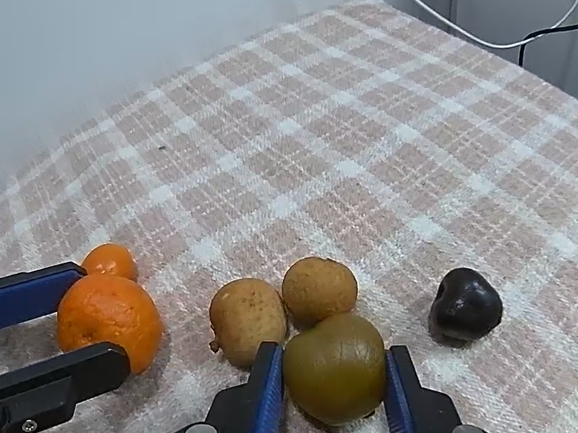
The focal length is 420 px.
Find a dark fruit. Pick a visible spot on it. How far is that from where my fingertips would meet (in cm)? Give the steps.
Where the fingertips would meet: at (331, 365), depth ≈ 12.9 cm
Dark fruit: at (465, 310), depth ≈ 13.3 cm
Ahead = object depth - fingertip depth = 13.3 - 12.9 = 0.4 cm
Right of the fingertips ≈ 4.5 cm
Down from the fingertips ≈ -1.7 cm
Total distance = √(ahead² + right² + down²) = √(0.4² + 4.5² + (-1.7)²) = 4.8 cm
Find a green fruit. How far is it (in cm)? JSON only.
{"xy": [334, 365], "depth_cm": 11.5}
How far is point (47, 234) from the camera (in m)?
0.186
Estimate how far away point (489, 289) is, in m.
0.134
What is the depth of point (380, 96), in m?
0.228
